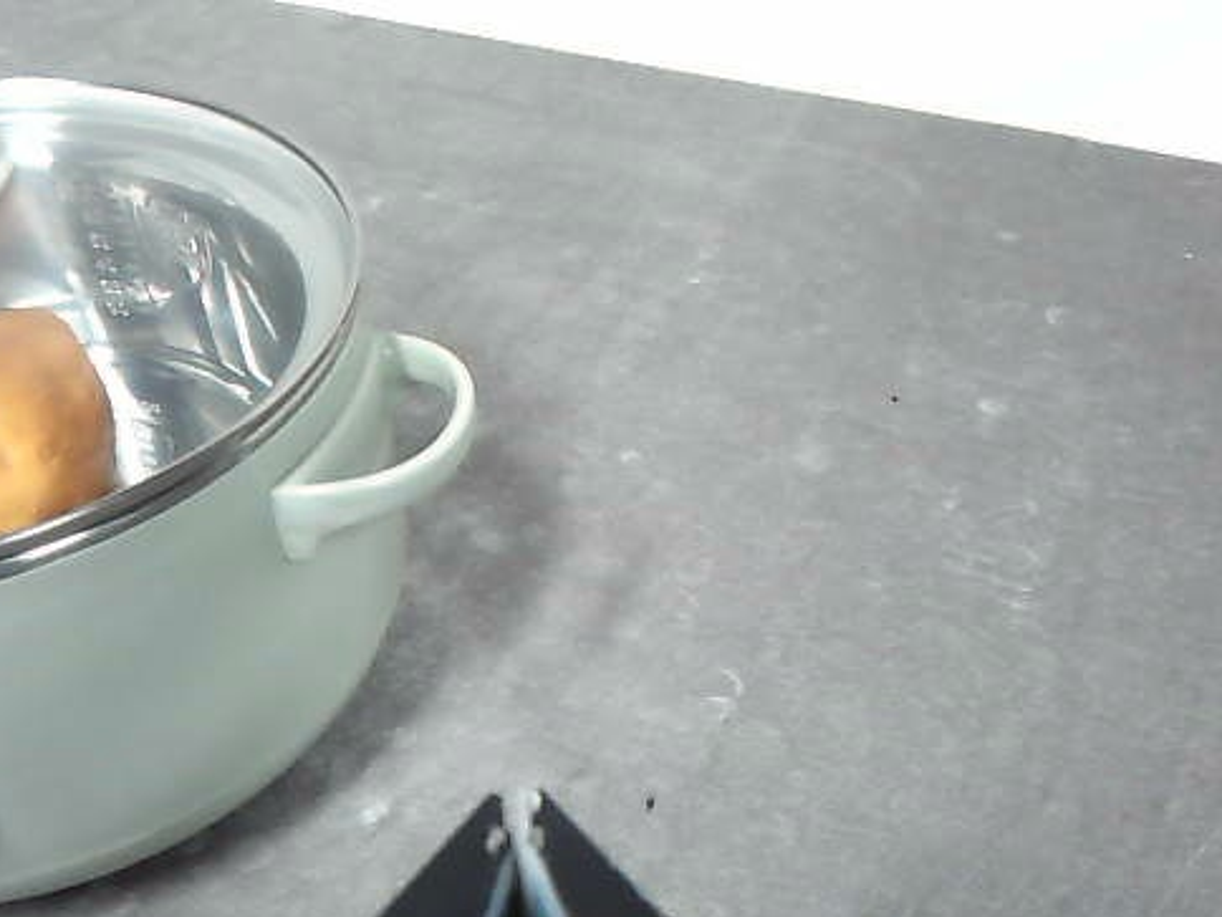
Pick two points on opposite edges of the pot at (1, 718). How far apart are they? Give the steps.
Actual span ≈ 24.1 cm
Edges: (77, 880), (86, 84)
Span in pixels = √((86 - 77)² + (880 - 84)²) = 796 px
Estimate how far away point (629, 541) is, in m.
0.44
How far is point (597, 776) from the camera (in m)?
0.36
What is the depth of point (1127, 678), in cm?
38.8
